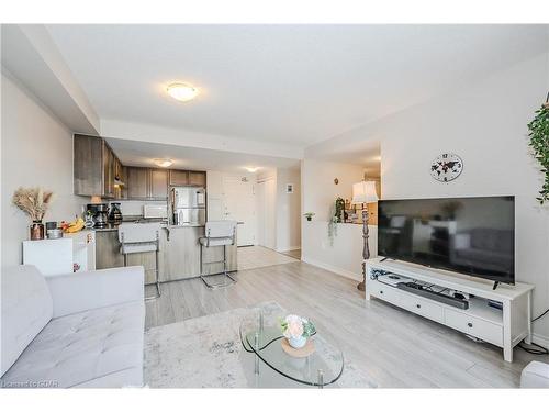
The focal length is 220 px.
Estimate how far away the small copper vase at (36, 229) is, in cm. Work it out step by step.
Edges: (37, 221), (37, 240)
Actual span ≈ 15.8 cm
Apparent span = 240 − 221 = 19 px
Depth = focal length × actual span ÷ apparent span = 220 × 15.8 ÷ 19 = 182.9 cm
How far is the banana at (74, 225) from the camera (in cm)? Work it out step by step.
Edges: (64, 232), (84, 221)
Actual span ≈ 24.0 cm
Apparent span = √((84 − 64)² + (232 − 221)²) = 23 px
Depth = focal length × actual span ÷ apparent span = 220 × 24.0 ÷ 23 = 229.6 cm
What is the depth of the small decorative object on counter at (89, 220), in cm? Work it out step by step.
Edges: (88, 209), (90, 229)
Actual span ≈ 28.8 cm
Apparent span = √((90 − 88)² + (229 − 209)²) = 20 px
Depth = focal length × actual span ÷ apparent span = 220 × 28.8 ÷ 20 = 316.8 cm
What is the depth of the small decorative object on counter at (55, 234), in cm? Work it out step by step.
Edges: (46, 235), (62, 232)
Actual span ≈ 14.3 cm
Apparent span = √((62 − 46)² + (235 − 232)²) = 16 px
Depth = focal length × actual span ÷ apparent span = 220 × 14.3 ÷ 16 = 196.6 cm
